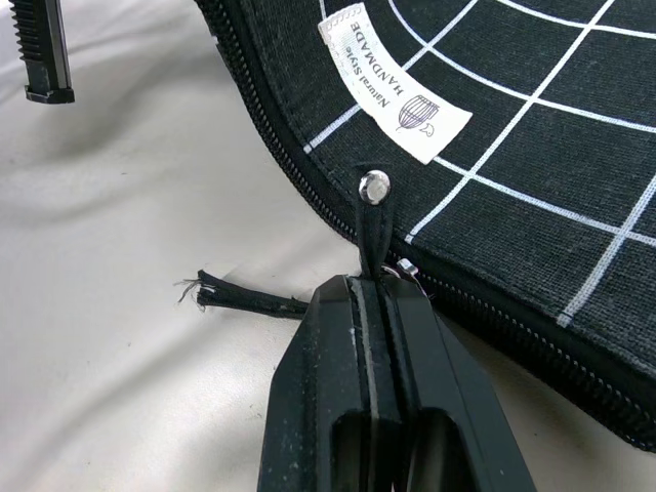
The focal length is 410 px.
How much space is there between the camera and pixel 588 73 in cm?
11.1

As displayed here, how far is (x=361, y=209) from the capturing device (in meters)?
0.095

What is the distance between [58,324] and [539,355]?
133 millimetres

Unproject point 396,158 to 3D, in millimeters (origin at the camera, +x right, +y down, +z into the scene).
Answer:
(19, -24, 108)

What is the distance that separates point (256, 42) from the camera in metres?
0.114

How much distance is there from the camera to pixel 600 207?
0.090 meters

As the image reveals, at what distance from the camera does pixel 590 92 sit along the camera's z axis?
0.108 metres

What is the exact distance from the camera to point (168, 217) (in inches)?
5.43

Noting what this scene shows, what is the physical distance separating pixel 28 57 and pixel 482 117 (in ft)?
0.479

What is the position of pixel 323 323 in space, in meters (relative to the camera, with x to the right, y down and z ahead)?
(0.000, 0.013, 0.071)

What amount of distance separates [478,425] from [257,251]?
82 millimetres

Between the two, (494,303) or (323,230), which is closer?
(494,303)

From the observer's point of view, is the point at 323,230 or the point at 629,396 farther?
the point at 323,230

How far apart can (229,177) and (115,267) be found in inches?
1.86

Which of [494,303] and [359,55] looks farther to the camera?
[359,55]

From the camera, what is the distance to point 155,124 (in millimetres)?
165

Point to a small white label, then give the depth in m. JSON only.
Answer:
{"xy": [395, 82], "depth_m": 0.118}

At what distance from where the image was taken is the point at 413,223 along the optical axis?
98 mm
